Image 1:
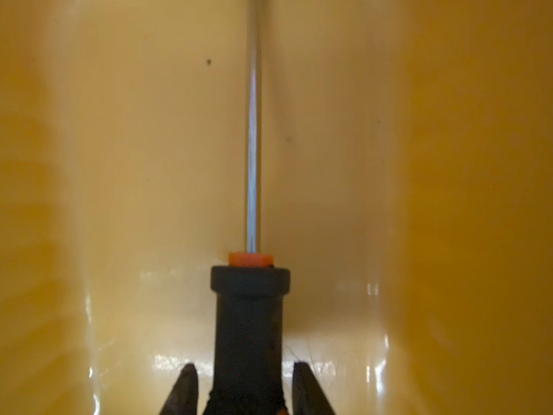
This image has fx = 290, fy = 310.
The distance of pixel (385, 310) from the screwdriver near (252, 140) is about eight centimetres.
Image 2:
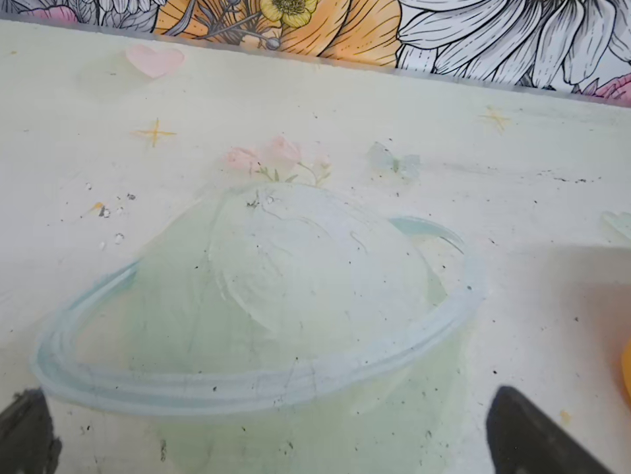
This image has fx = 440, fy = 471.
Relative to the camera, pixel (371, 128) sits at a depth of thirty-eight centimetres.
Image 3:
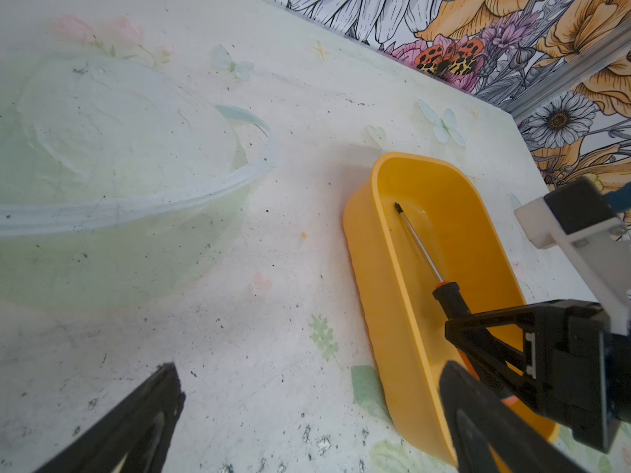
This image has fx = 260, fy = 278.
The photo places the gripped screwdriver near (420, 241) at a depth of thirty centimetres.
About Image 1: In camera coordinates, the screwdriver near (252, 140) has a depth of ten centimetres.
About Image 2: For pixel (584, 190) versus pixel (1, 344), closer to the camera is pixel (1, 344).
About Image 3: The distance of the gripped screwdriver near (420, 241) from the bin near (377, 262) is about twelve centimetres.
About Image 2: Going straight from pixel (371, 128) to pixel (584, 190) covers nineteen centimetres.
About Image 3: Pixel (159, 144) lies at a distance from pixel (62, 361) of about fifteen centimetres.
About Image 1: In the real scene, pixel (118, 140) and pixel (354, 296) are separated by eleven centimetres, point to point.
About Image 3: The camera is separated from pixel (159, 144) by twenty-one centimetres.
